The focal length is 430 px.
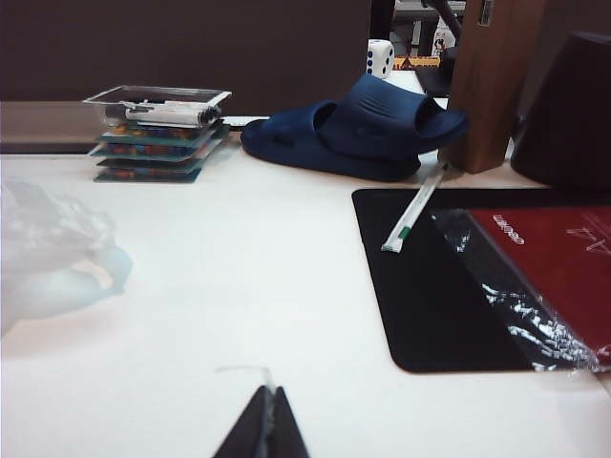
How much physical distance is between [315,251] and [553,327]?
20.7 cm

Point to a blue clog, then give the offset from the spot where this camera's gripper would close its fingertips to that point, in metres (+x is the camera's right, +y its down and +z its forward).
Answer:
[353, 129], offset (0.063, -0.161, 0.449)

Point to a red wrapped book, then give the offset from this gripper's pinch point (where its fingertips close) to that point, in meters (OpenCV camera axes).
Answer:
[558,258], offset (0.236, -0.009, 0.305)

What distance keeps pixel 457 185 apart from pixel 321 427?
1.280ft

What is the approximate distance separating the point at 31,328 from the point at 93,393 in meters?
0.09

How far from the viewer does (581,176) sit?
534 mm

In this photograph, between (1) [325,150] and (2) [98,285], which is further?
(1) [325,150]

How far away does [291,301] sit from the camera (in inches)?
14.06

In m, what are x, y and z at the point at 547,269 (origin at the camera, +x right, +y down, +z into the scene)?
(0.209, 0.037, 0.386)

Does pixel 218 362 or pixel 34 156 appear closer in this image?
pixel 218 362

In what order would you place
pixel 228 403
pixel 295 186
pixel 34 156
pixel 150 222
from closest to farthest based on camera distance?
pixel 228 403 < pixel 150 222 < pixel 295 186 < pixel 34 156

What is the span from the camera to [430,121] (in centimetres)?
55.0

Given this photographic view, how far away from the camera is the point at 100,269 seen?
1.295 ft

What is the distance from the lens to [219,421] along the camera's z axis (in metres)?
0.26

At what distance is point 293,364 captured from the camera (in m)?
0.30

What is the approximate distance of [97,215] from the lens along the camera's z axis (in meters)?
0.39

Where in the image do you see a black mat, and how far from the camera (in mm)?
[449,286], 368 mm

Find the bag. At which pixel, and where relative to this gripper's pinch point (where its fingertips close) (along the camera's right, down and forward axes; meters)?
[48,258], offset (-0.179, -0.015, 0.217)

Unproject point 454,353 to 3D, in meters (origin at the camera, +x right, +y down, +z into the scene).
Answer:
(0.101, 0.088, 0.306)

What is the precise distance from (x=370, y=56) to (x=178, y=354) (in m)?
0.92

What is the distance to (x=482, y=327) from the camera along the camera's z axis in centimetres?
32.7
